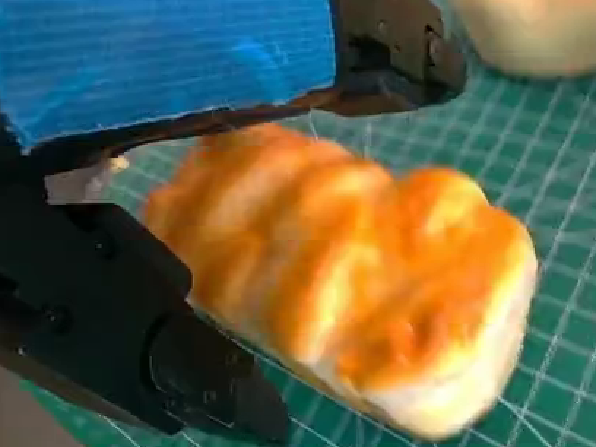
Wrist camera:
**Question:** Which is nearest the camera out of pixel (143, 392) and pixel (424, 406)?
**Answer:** Pixel (143, 392)

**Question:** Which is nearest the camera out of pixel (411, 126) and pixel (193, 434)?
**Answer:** Pixel (193, 434)

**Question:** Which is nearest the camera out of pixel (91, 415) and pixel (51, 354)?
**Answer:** Pixel (51, 354)

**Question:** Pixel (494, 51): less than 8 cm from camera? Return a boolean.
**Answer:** False

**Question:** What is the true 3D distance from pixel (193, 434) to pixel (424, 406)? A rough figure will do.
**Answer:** 8 cm

